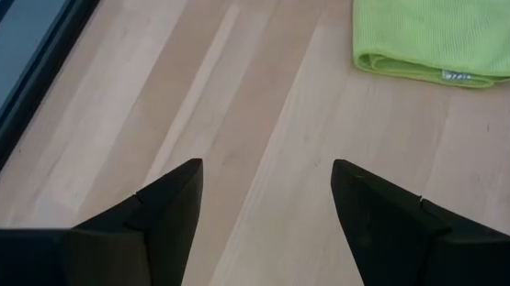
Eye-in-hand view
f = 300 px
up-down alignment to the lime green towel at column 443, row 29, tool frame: Up: 4 cm.
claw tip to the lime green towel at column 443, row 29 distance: 28 cm.
